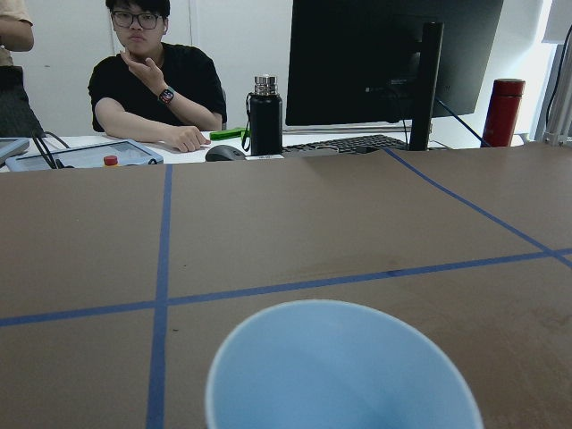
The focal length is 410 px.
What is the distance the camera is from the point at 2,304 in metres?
0.34

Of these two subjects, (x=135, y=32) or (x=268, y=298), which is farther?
(x=135, y=32)

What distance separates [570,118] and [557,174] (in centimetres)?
23.1

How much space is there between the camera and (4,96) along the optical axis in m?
1.43

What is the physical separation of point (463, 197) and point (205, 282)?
1.287 ft

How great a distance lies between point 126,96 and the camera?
4.438 feet

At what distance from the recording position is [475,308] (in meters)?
0.35

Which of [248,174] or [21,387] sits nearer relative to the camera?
[21,387]

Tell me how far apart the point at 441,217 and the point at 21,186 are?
22.96 inches

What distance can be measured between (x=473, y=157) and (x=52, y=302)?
0.70m

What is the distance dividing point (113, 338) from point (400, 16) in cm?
79.7

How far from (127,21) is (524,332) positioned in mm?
1354

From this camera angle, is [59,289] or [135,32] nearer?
[59,289]

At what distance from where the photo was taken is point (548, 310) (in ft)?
1.15

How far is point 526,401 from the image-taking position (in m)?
0.26

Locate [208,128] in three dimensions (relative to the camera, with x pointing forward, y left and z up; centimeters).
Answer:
(142.6, 26.8, 29.3)

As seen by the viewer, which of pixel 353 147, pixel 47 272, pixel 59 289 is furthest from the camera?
pixel 353 147

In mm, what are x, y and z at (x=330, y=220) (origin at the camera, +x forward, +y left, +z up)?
(503, -54, -9)

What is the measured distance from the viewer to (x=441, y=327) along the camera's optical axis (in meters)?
0.33

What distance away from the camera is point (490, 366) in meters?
0.29

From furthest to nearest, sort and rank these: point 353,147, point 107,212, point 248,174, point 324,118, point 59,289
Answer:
point 353,147, point 324,118, point 248,174, point 107,212, point 59,289

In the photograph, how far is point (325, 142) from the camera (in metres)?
1.14

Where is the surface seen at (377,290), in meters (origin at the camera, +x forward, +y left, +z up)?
(0.370, -0.082, -0.070)
